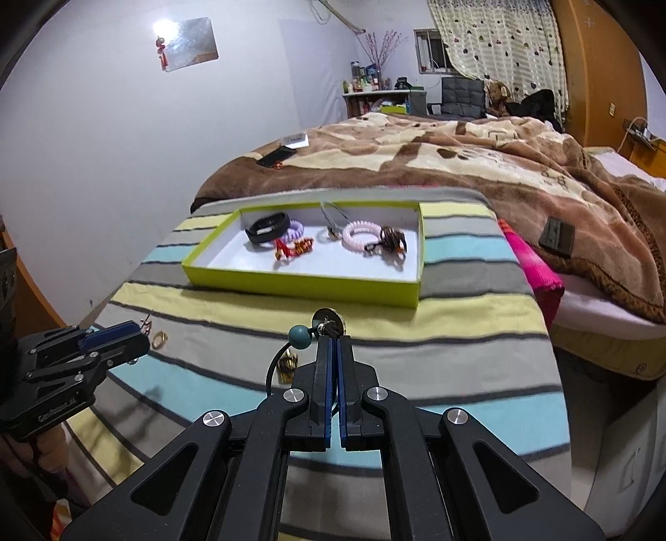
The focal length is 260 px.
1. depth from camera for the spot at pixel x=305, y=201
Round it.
43 cm
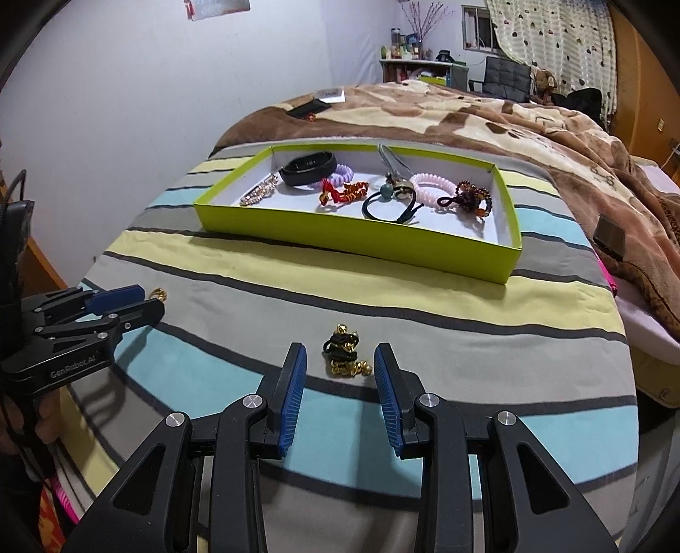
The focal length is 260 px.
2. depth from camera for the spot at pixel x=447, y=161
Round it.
24 cm
